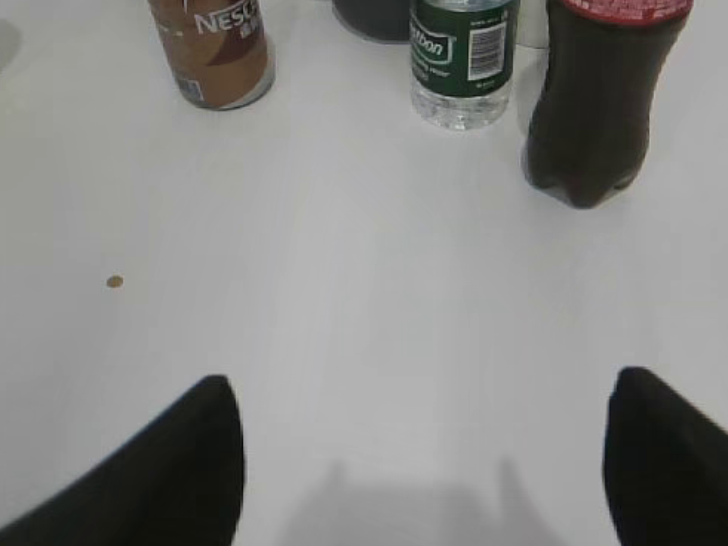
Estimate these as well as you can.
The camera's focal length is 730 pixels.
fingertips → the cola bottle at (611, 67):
22.2 centimeters
